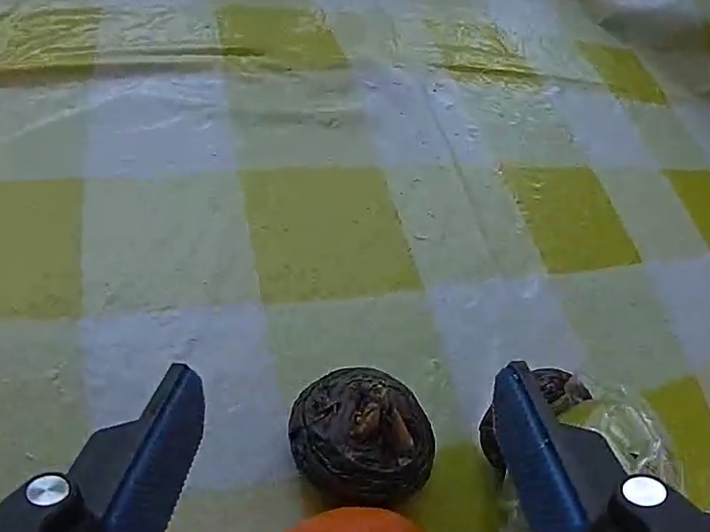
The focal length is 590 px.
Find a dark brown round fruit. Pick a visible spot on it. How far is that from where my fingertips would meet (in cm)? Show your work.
Where the fingertips would meet: pixel (352, 384), depth ~ 13.1 cm
Dark brown round fruit: pixel (358, 431), depth ~ 14.5 cm
Forward = object depth - fingertip depth = 14.5 - 13.1 = 1.4 cm
Right of the fingertips ~ 0.2 cm
Down from the fingertips ~ 1.7 cm
Total distance = sqrt(forward**2 + right**2 + down**2) = sqrt(1.4**2 + 0.2**2 + 1.7**2) = 2.2 cm
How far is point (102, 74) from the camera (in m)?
0.226
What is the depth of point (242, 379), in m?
0.168
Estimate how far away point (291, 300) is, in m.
0.188
